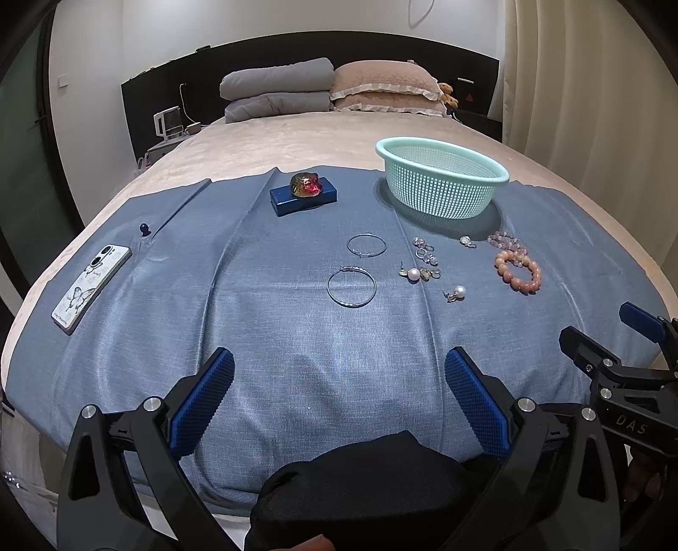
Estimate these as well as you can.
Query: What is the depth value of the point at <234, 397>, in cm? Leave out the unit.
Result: 17.2
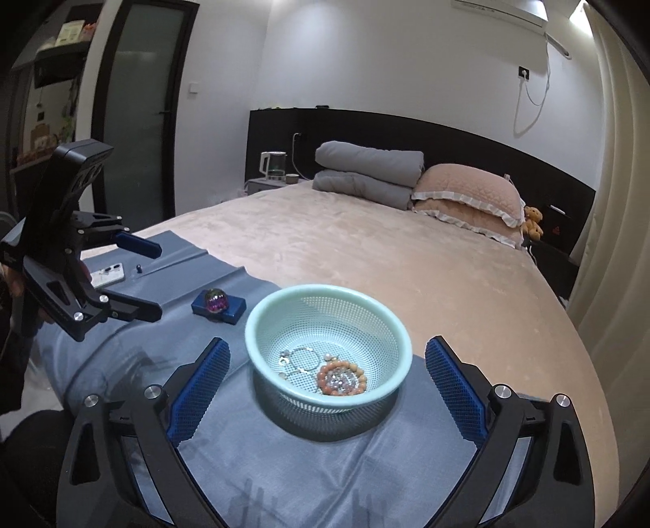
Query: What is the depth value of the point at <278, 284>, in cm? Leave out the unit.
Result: 49.5
